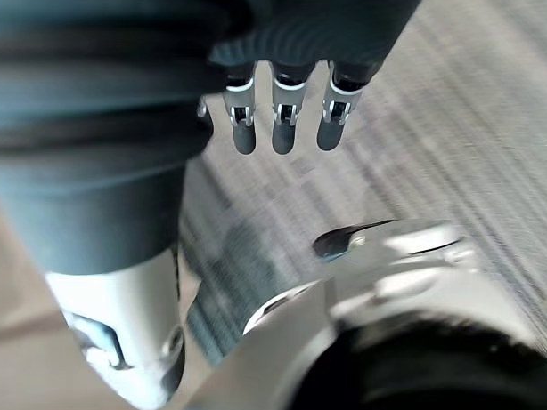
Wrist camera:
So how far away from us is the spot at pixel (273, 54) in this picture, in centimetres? about 7.2 centimetres
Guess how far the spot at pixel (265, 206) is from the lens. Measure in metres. about 0.627 metres
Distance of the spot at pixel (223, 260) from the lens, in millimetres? about 633 millimetres
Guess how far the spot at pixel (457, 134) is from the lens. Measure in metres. about 0.547 metres
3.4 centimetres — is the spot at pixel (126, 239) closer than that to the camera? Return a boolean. false
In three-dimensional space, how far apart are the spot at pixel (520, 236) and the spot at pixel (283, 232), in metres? about 0.434 metres
